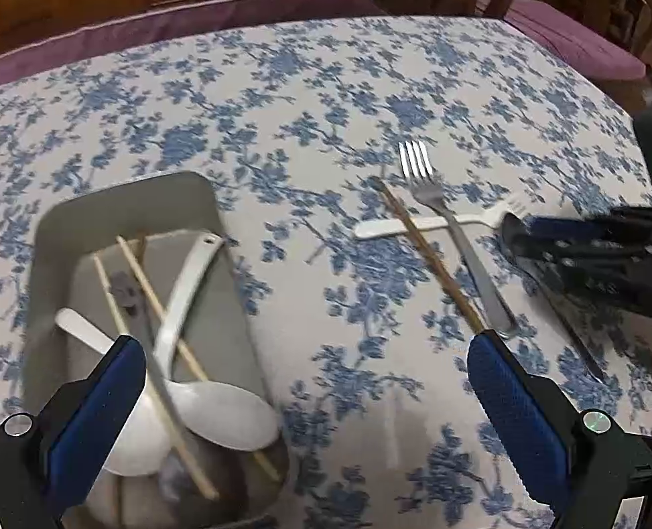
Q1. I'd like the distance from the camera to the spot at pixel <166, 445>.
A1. 6.9 in

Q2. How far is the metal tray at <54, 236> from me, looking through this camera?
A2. 9.1 in

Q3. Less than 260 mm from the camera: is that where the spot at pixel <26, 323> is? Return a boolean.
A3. true

